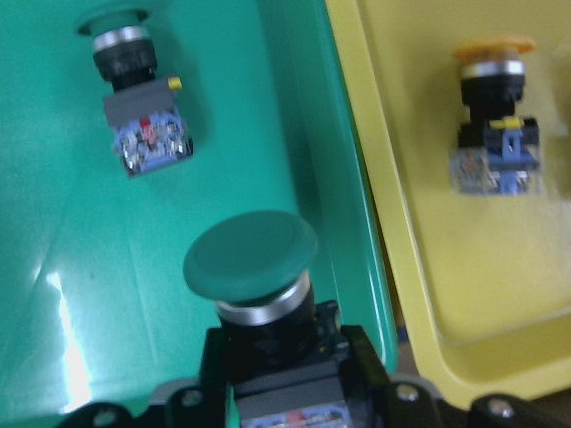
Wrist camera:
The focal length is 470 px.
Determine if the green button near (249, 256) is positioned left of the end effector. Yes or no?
Yes
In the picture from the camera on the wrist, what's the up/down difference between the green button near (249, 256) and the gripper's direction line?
Up 0.039 m
